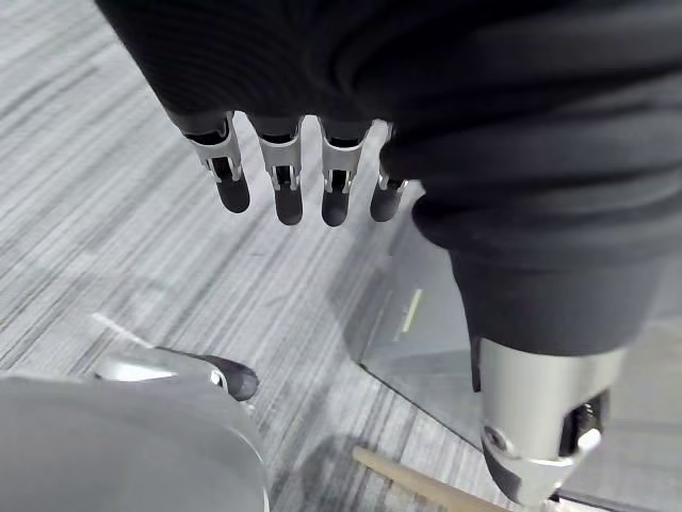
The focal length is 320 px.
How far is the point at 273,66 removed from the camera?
0.222ft

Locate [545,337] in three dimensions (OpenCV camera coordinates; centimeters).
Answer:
(4.5, 1.6, 7.4)

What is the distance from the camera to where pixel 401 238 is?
0.831 meters

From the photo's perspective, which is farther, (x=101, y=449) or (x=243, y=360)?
(x=243, y=360)

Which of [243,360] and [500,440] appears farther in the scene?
[243,360]

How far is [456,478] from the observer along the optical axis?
27.01 inches

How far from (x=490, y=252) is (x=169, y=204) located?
0.681 m

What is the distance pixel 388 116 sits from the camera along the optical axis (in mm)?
65

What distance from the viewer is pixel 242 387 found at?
0.556 metres

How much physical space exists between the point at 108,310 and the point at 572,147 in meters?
0.651

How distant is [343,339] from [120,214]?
48.1 centimetres

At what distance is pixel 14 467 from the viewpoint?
0.131 metres

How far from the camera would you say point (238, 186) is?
15.4cm

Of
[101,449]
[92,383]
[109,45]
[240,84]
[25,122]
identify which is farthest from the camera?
[109,45]

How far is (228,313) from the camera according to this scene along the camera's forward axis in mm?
602

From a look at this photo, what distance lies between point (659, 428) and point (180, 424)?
590mm

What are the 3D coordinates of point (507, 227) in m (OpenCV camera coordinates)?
(0.030, -0.007, 0.061)

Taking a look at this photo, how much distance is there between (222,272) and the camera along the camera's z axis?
620 millimetres

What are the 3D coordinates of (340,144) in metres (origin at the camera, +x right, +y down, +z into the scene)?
(-0.003, -0.052, 0.135)

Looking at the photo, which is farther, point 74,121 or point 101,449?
point 74,121

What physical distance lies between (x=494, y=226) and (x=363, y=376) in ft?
2.145

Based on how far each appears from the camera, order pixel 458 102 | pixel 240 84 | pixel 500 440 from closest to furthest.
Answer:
pixel 458 102, pixel 240 84, pixel 500 440

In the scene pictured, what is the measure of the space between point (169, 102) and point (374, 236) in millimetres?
719
